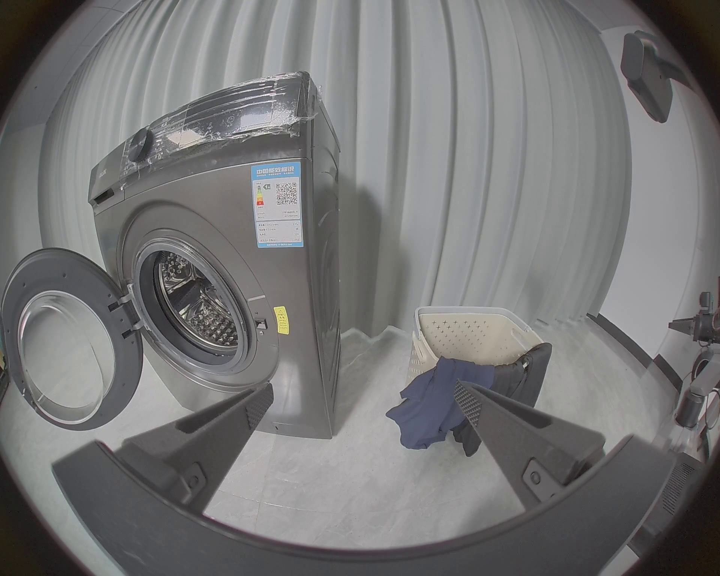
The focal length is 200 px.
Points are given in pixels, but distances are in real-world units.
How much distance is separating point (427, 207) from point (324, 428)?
2.821 feet

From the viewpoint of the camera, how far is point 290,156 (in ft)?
0.663

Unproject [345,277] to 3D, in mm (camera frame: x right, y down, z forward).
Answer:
(-63, -45, 867)

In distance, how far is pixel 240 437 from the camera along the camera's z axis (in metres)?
0.065

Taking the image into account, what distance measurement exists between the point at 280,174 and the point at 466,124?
2.798ft

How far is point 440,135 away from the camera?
1.959 ft

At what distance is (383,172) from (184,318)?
32.67 inches

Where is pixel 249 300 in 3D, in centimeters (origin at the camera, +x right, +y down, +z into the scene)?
(-18.4, 2.1, 29.9)

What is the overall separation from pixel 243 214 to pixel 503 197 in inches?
39.38

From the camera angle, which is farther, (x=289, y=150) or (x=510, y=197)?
(x=510, y=197)

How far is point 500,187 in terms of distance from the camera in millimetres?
712

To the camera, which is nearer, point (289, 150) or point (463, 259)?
point (289, 150)

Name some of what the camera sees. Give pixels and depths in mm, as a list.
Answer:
- metal drum [197, 306]: 567 mm

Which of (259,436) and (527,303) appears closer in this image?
(259,436)

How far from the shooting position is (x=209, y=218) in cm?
23.2

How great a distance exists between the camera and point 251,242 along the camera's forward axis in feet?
0.816

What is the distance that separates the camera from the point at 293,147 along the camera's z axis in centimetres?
19.7

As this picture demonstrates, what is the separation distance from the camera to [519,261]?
0.852 meters
